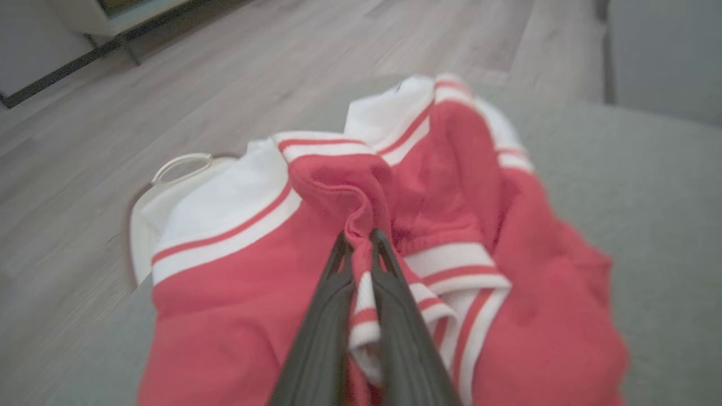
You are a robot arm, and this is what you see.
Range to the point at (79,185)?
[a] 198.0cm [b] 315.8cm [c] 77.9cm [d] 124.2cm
c
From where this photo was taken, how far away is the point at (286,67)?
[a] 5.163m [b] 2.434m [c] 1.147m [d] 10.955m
c
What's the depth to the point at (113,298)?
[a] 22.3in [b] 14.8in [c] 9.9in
a
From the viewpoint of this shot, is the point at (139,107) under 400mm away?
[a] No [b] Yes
a
